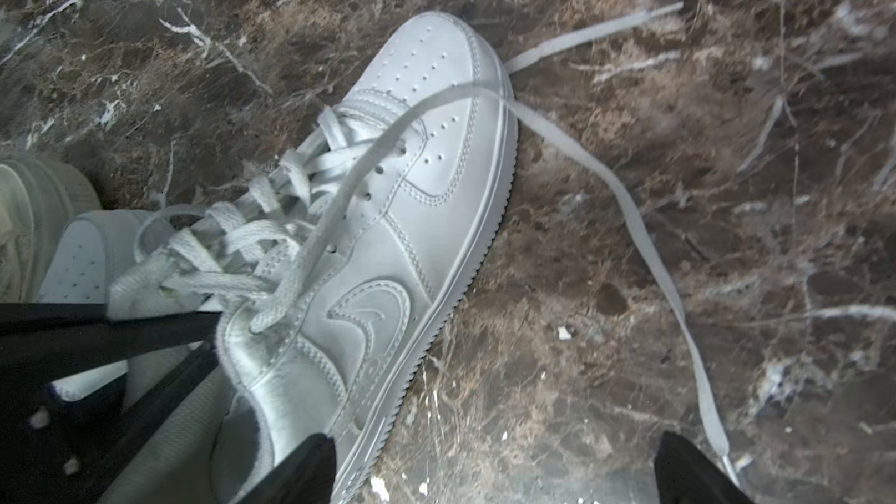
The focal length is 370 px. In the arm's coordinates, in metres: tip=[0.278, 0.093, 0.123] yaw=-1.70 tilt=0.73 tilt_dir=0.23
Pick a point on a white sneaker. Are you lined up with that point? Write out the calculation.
White sneaker: at (370, 250)
Spot straight below the gripper: (557, 382)
Offset right in the image ≈ -0.076 m
Offset up in the image ≈ 0.059 m
Image right, in the arm's axes = (cos(yaw), sin(yaw)) = (cos(-1.70), sin(-1.70)) = (-0.129, -0.992)
Image up, in the arm's axes = (-sin(yaw), cos(yaw)) = (0.992, -0.129)
Move = offset right × image right + offset up × image up = -0.076 × (-0.129, -0.992) + 0.059 × (0.992, -0.129) = (0.068, 0.068) m
Goal = tip + move = (0.278, 0.093) + (0.068, 0.068) = (0.346, 0.161) m
Length of the move = √(0.068² + 0.068²) = 0.096 m
Lined up (within 0.02 m)? 0.096 ≥ 0.02, so no
